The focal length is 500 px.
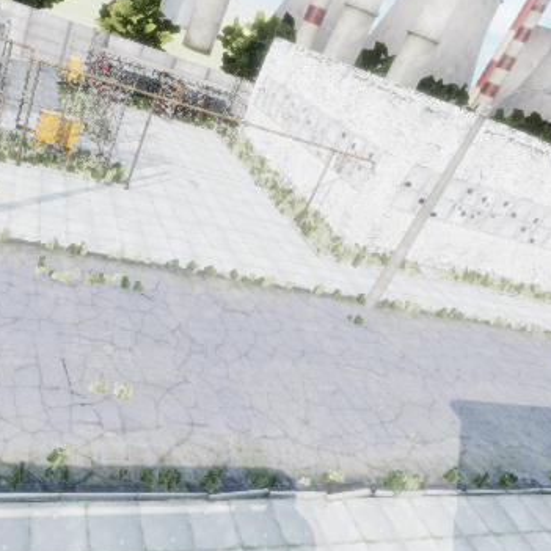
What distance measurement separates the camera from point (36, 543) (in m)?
8.47

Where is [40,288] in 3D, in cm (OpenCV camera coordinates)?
(-680, 37, 1370)

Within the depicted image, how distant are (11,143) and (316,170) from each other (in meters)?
17.5

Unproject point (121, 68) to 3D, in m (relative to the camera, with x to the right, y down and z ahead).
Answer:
(-11.84, -16.01, 35.87)

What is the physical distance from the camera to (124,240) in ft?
59.1

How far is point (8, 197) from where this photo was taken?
16972mm

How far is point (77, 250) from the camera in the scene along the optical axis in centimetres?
1578

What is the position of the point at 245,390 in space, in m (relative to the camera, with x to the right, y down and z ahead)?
(-0.92, 3.07, 14.24)

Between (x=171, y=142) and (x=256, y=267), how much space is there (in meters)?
14.1

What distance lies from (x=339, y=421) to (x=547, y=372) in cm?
1348

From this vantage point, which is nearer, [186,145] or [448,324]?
[448,324]

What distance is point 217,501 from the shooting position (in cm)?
1093

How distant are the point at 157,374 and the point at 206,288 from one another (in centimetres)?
519

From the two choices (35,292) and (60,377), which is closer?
(60,377)

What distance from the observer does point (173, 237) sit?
19801mm

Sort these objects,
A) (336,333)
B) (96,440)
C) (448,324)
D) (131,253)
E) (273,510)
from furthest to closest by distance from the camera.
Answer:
1. (448,324)
2. (336,333)
3. (131,253)
4. (273,510)
5. (96,440)

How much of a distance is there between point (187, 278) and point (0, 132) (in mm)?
10548

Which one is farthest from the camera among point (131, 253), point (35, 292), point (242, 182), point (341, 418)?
point (242, 182)

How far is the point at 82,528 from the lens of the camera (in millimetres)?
9063

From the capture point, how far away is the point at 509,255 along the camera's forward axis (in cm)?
3279

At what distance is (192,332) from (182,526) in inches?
241

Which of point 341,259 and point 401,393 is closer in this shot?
point 401,393

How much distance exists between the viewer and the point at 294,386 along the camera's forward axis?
15373 mm
